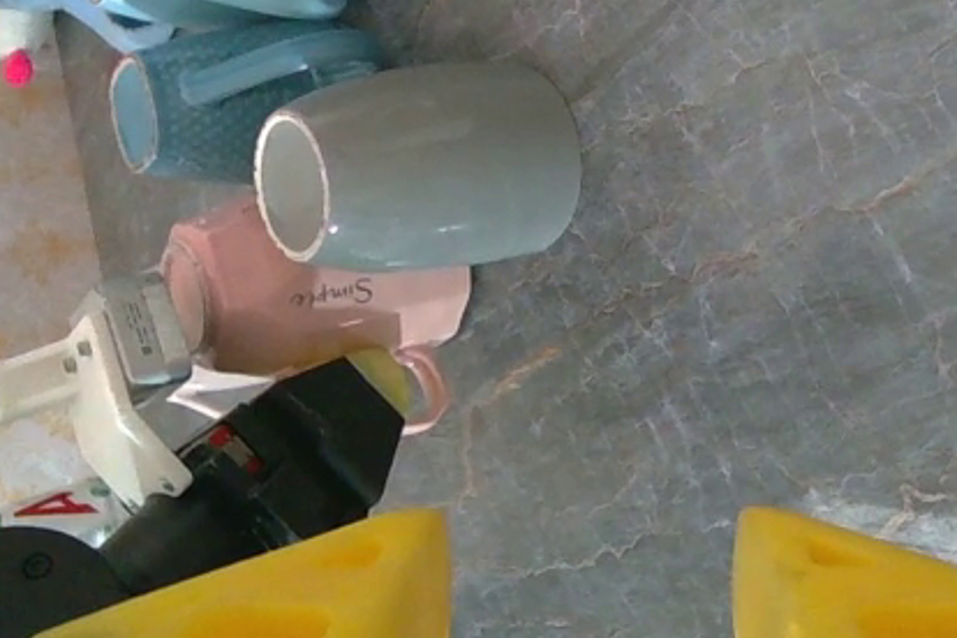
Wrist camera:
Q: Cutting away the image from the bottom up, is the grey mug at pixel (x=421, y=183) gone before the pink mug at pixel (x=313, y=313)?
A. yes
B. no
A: B
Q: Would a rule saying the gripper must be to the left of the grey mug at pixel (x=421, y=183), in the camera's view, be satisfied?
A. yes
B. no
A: B
